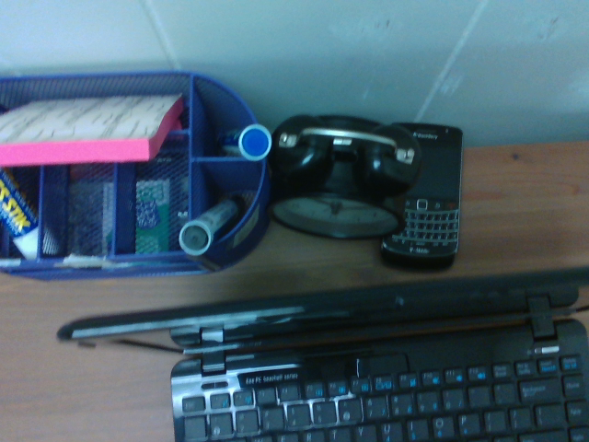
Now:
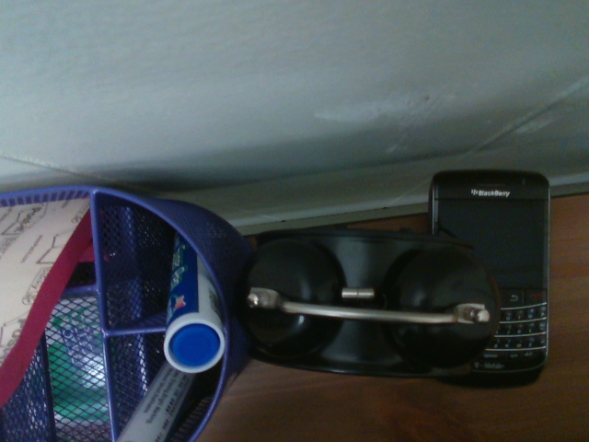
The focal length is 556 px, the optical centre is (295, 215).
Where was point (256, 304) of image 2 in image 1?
[284, 141]
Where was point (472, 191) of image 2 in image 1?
[414, 135]
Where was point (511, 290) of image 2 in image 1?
[435, 200]
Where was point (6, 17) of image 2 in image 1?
out of view
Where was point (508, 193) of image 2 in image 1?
[436, 137]
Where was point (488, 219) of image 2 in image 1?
[423, 154]
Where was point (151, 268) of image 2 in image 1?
[205, 149]
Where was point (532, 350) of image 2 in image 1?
[447, 241]
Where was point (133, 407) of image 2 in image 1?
[196, 216]
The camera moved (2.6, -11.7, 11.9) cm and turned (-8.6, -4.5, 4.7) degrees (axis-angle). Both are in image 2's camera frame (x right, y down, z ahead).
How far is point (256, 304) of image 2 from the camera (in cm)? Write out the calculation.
Same point in image 1: (284, 141)
Lens distortion: small
Without the rotation = (284, 141) rotated by (8.6, 4.5, -4.7) degrees = (318, 53)
Shift in y = 53 - 304 = -251 px
Pixels from centre = 53 - 215 = -162 px
Depth = (focal length × move down - pixels from centre × move ahead) / shift = (556 × (-11.7) - (-162) × 11.9) / (-251) = (-6505.2 - (-1927.8)) / (-251) = -4577.4 / (-251) = 18.2 cm
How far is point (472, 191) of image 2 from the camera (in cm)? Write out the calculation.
Same point in image 1: (414, 135)
Lens distortion: small
Without the rotation = (414, 135) rotated by (8.6, 4.5, -4.7) degrees = (455, 33)
Shift in y = 33 - 191 = -158 px
Pixels from centre = 33 - 215 = -182 px
Depth = (focal length × move down - pixels from centre × move ahead) / shift = (556 × (-11.7) - (-182) × 11.9) / (-158) = (-6505.2 - (-2165.8)) / (-158) = -4339.4 / (-158) = 27.5 cm
